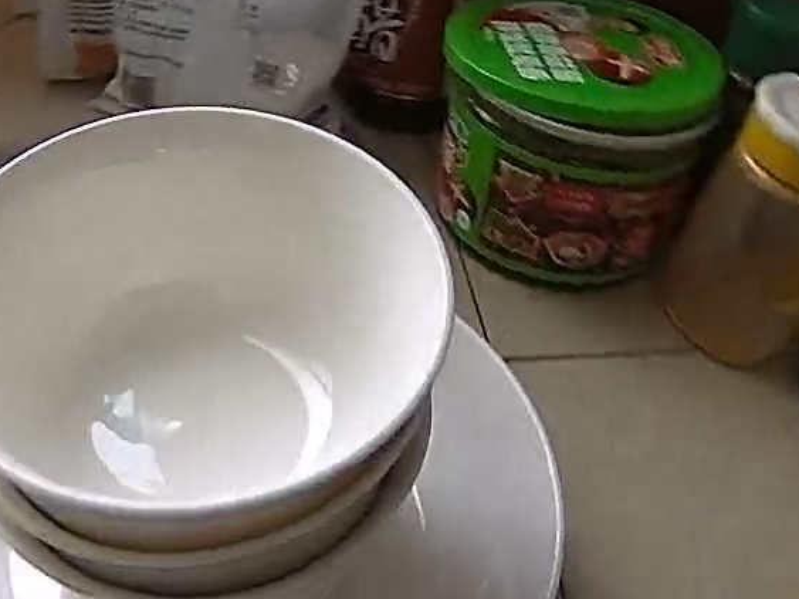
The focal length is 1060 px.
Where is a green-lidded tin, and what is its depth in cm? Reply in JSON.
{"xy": [583, 101], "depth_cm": 33.4}
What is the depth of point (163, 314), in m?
0.249
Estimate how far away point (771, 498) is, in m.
0.340
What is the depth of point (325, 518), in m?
0.199
